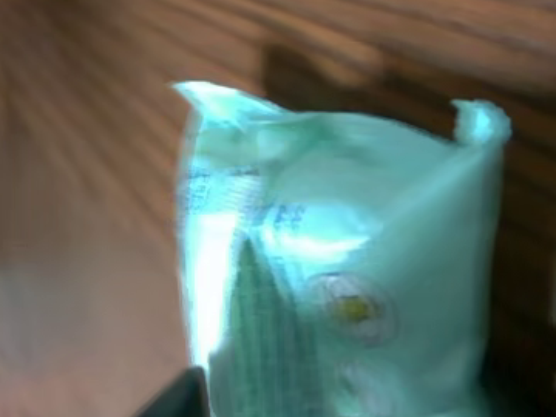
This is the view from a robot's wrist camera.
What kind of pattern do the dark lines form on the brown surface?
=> Stripes
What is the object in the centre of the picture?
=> A shiny, pale green packet
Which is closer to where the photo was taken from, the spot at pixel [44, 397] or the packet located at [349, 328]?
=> packet located at [349, 328]
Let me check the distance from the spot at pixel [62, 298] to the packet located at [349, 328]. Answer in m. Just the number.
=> 0.227
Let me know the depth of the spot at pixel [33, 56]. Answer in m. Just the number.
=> 0.246
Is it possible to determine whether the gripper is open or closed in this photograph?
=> No, the gripper is not shown clearly enough to determine whether it is open or closed.
